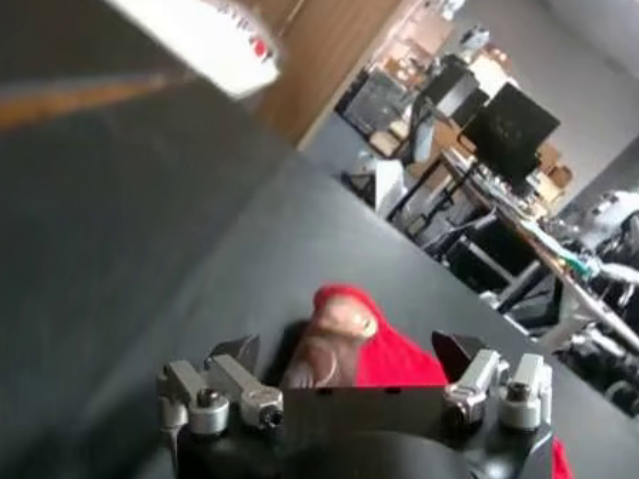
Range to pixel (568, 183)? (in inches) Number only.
248.8
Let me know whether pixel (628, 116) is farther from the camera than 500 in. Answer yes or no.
No
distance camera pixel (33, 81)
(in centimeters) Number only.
32.1
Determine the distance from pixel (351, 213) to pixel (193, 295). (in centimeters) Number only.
32.1
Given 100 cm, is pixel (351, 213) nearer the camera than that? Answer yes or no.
Yes
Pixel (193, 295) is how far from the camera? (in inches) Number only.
10.3
